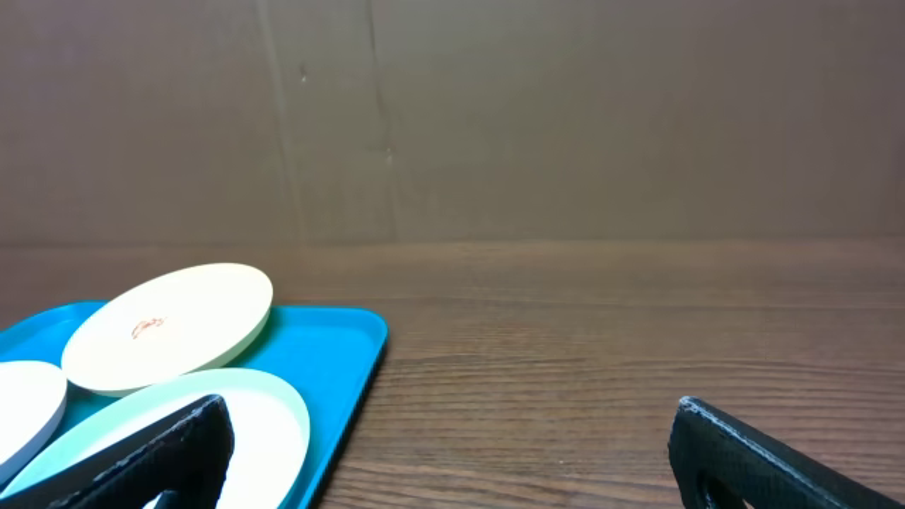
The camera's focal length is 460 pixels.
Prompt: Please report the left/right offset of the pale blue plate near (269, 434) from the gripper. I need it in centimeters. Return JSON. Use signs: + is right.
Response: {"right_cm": -13.1}

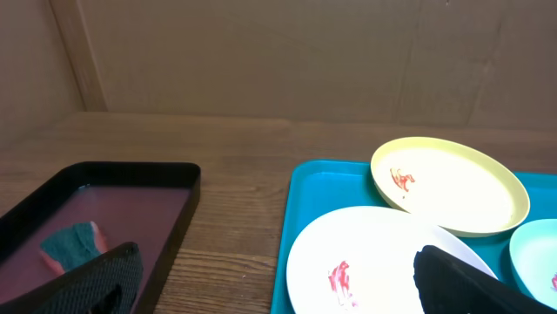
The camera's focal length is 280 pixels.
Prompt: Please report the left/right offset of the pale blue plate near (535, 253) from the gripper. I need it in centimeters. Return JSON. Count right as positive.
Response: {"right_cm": 26.5}

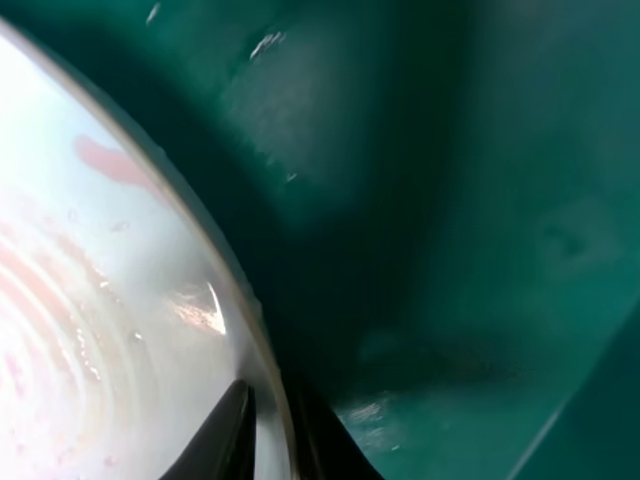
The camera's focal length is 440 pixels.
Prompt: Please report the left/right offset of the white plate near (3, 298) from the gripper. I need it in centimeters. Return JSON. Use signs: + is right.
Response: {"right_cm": -6.1}

